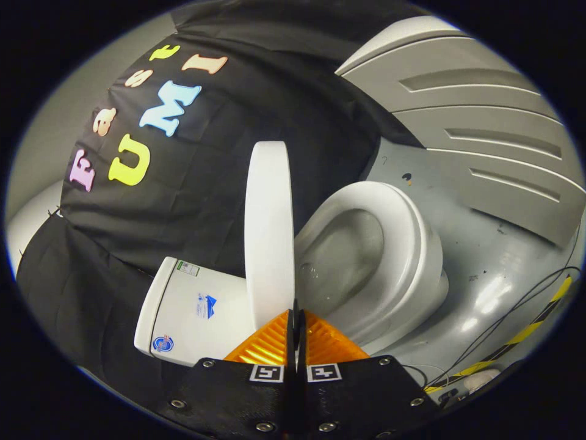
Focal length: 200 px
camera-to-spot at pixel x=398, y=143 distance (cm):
99.8
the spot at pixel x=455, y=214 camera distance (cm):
52.2
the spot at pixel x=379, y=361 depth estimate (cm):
5.7
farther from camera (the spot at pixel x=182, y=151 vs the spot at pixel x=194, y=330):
spot at pixel x=182, y=151
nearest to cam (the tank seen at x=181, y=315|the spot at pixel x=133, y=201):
tank seen at x=181, y=315
